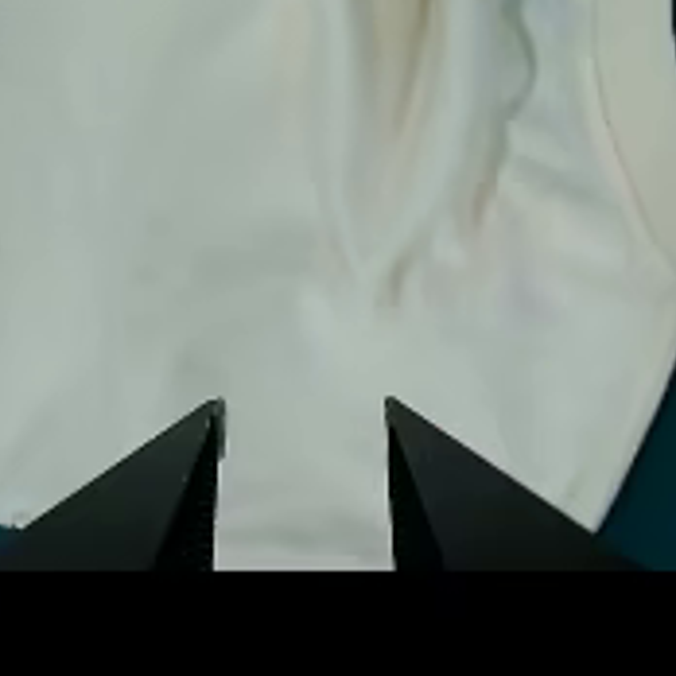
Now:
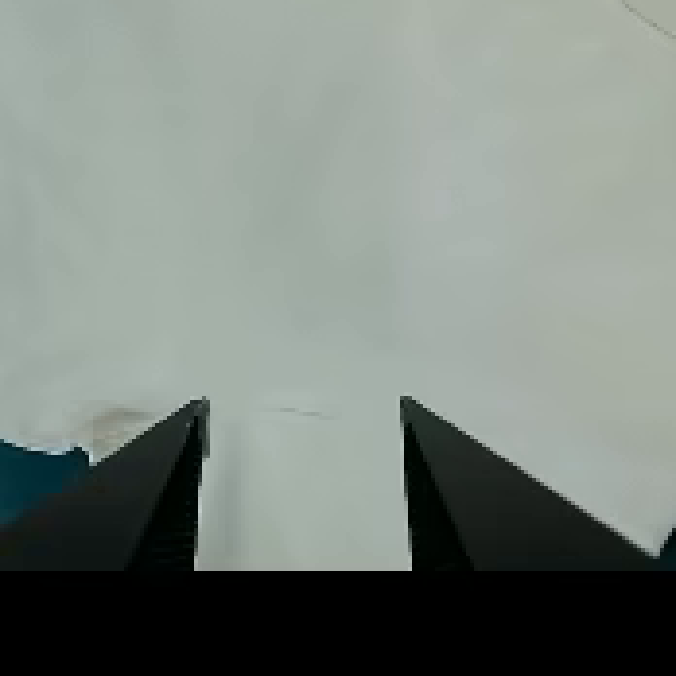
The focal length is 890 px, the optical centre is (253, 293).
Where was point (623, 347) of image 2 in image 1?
[615, 433]
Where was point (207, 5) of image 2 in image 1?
[254, 66]
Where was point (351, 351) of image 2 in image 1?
[350, 413]
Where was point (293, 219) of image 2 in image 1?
[310, 280]
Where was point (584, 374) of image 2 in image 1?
[576, 455]
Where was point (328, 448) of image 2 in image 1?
[312, 506]
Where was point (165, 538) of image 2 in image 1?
on the gripper
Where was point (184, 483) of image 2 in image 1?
on the gripper
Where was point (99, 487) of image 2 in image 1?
on the gripper
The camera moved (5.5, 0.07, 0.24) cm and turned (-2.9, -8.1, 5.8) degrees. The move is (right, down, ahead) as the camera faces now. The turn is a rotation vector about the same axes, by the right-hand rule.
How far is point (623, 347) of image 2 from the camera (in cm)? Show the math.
In image 1: (615, 433)
Lens distortion: small
With the camera's turn undone = (615, 433) rotated by (2.9, 8.1, -5.8) degrees = (780, 349)
Disparity in x = 780 − 623 = 157 px
Pixels from centre = 780 − 253 = 527 px
Depth = (focal length × move right − pixels from centre × move ahead) / disparity = (890 × 5.5 − 527 × 0.24) / 157 = (4895 − 126.48) / 157 = 4768.52 / 157 = 30.4 cm
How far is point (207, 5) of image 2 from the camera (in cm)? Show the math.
In image 1: (254, 66)
Lens distortion: small
With the camera's turn undone = (254, 66) rotated by (2.9, 8.1, -5.8) degrees = (355, 10)
Disparity in x = 355 − 207 = 148 px
Pixels from centre = 355 − 253 = 102 px
Depth = (focal length × move right − pixels from centre × move ahead) / disparity = (890 × 5.5 − 102 × 0.24) / 148 = (4895 − 24.48) / 148 = 4870.52 / 148 = 32.9 cm
